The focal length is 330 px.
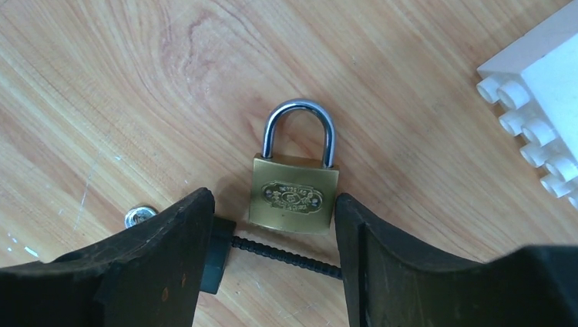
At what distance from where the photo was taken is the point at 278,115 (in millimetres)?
140

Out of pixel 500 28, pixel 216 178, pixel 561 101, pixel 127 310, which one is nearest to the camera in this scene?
pixel 127 310

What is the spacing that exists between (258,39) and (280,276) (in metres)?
0.114

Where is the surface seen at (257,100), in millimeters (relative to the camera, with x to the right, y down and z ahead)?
(-13, -27, 142)

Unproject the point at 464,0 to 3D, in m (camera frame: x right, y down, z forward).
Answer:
(0.066, -0.061, 0.122)

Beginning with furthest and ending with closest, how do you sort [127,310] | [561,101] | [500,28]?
[500,28] → [561,101] → [127,310]

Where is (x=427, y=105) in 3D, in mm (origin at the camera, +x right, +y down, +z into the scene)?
(57, -24, 135)

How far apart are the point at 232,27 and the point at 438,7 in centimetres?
8.1

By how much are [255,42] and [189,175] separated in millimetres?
68

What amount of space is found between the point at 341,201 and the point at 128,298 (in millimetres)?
78

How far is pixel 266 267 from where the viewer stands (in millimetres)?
168

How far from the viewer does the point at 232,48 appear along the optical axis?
13.7cm

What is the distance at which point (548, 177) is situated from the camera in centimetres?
13.3

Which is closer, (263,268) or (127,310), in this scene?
(127,310)

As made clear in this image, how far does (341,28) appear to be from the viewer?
130 millimetres

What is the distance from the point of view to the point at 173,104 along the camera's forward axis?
147 millimetres

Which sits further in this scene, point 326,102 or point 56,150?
point 56,150

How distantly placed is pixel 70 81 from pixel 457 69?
0.552ft

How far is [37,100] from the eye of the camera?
154mm

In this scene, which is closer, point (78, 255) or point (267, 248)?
point (78, 255)

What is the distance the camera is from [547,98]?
0.329ft

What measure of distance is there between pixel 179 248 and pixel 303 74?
0.082 meters

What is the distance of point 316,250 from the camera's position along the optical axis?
16.2cm
